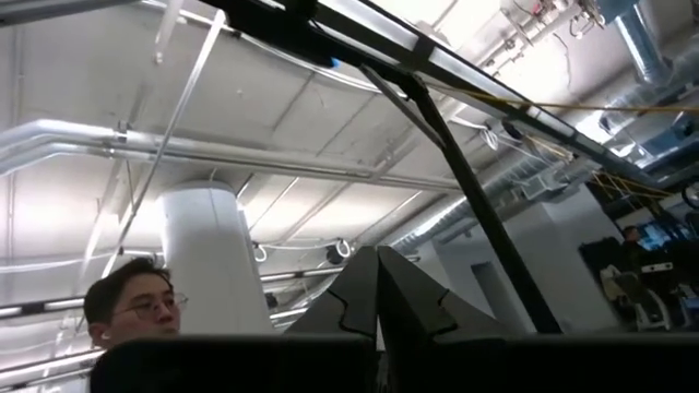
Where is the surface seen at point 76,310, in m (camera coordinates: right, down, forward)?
(-2.785, 1.143, 3.601)

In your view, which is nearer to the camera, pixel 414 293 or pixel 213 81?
pixel 414 293

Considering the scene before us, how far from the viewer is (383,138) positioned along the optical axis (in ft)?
13.07

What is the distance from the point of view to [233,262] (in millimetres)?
3158

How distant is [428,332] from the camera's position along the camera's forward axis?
0.06m

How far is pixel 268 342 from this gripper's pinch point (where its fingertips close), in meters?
0.08

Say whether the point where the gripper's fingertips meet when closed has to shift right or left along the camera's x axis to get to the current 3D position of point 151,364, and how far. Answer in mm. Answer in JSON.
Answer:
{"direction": "left", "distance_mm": 30}

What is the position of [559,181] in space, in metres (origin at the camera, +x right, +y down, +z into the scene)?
(3.224, -0.270, 5.346)

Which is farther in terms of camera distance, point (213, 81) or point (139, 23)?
point (213, 81)

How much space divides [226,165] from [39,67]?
1.33m

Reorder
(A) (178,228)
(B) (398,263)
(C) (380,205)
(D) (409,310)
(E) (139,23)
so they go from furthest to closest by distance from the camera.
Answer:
(C) (380,205), (A) (178,228), (E) (139,23), (B) (398,263), (D) (409,310)

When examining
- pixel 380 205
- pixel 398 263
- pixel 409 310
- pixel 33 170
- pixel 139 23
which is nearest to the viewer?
pixel 409 310

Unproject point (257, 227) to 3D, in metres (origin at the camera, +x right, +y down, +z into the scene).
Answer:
(-1.173, 0.365, 4.587)

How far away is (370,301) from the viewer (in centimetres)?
7.0

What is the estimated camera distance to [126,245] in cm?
360.8

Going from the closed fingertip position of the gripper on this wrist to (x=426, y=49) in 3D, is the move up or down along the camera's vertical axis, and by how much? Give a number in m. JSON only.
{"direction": "up", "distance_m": 0.769}

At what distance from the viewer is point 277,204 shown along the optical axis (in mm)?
4309

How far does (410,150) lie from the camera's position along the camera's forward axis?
4.20m

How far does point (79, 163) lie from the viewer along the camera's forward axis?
2.57m

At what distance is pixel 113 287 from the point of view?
818mm

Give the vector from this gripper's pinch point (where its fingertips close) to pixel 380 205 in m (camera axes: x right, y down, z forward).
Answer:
(0.487, 0.077, 5.280)

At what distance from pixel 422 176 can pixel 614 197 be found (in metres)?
3.20

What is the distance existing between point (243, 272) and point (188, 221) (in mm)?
669

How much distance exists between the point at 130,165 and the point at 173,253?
2.577 feet

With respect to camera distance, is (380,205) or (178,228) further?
(380,205)

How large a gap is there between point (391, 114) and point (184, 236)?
91.59 inches

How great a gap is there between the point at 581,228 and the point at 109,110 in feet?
20.40
